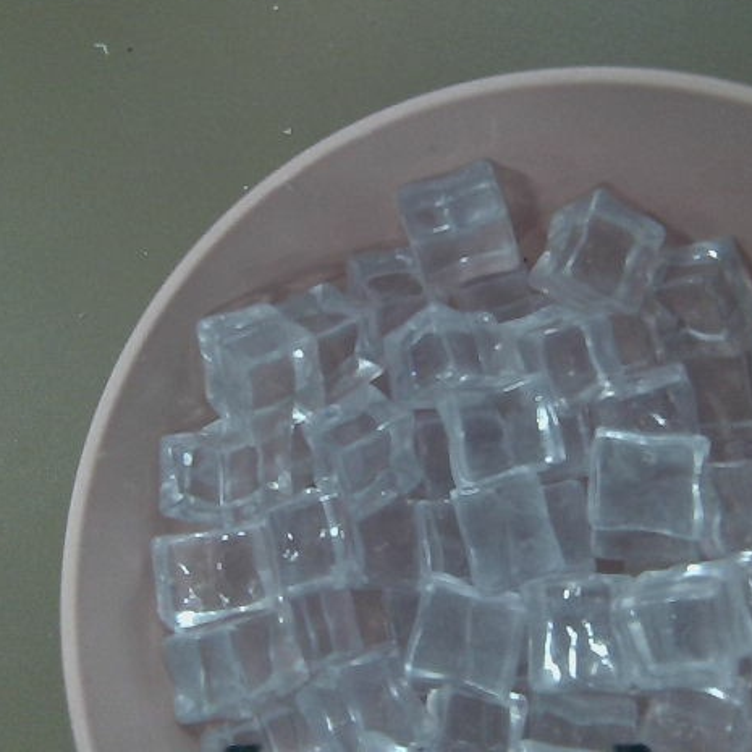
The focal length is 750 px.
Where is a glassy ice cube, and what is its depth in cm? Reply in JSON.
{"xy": [214, 574], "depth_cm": 17.1}
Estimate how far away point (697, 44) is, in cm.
24.7
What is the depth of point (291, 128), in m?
0.268
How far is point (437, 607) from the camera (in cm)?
17.3
